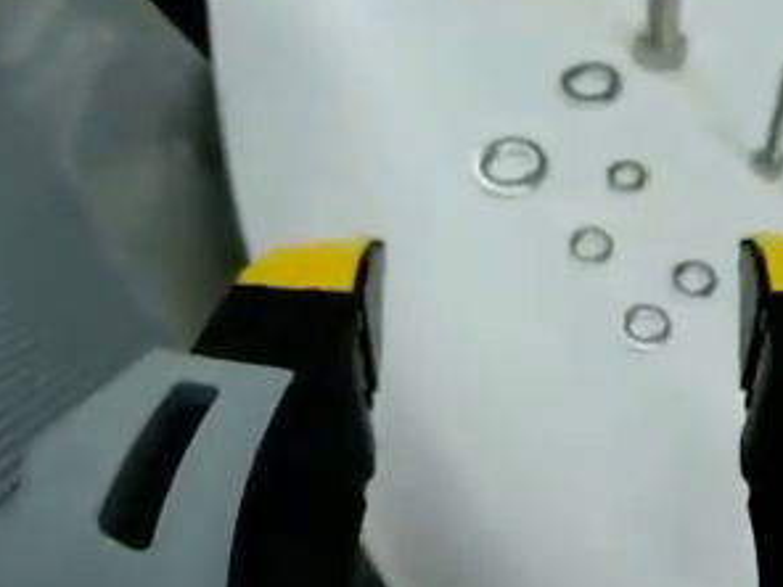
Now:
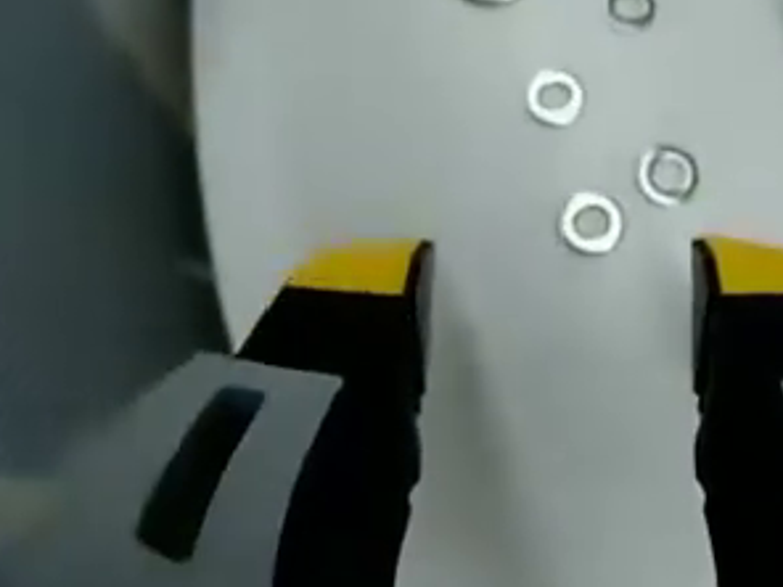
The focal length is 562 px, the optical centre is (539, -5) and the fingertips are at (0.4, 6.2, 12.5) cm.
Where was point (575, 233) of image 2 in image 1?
[629, 336]
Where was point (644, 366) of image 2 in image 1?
[695, 427]
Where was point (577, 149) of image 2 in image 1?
[615, 278]
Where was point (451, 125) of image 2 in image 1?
[507, 281]
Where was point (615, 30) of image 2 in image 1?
[619, 194]
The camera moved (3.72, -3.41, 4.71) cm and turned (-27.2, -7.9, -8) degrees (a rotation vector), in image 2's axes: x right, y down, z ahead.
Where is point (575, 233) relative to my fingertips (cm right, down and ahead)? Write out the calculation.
Same point in image 1: (629, 336)
Lens distortion: too large to triangulate
Depth ≈ 15.7 cm
Right of the camera ≈ 1.1 cm
Down from the camera ≈ 7.1 cm
Offset = (right, down, depth) − fingertips = (1.1, 7.1, 15.7) − (0.4, 6.2, 12.5) = (0.7, 0.9, 3.2) cm
Would closing now pinch that exact spot? no
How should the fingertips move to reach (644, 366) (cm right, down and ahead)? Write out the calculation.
Same point in image 1: (695, 427)
Lens distortion: too large to triangulate
Depth ≈ 13.3 cm
Right of the camera ≈ 3.0 cm
Down from the camera ≈ 10.6 cm
Offset = (right, down, depth) − fingertips = (3.0, 10.6, 13.3) − (0.4, 6.2, 12.5) = (2.6, 4.4, 0.8) cm
Would closing now pinch that exact spot? no
